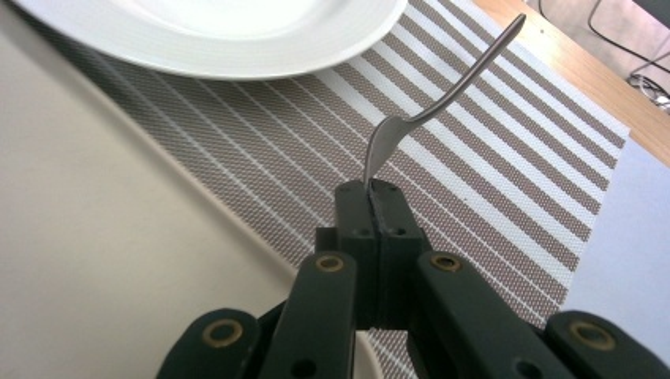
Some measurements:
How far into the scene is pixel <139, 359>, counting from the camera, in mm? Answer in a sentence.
Pixel <139, 359> sits 120 mm from the camera.
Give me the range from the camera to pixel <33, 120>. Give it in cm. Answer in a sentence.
The camera sees pixel <33, 120> at a depth of 14.2 cm.
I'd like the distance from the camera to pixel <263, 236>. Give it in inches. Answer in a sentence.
In this image, the depth of pixel <263, 236> is roughly 5.9 in.
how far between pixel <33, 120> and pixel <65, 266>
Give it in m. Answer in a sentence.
distance from pixel <33, 120> to pixel <65, 266> is roughly 0.065 m
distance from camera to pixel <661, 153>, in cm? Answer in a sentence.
Pixel <661, 153> is at a depth of 25.3 cm.
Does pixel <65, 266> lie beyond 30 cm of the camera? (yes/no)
No
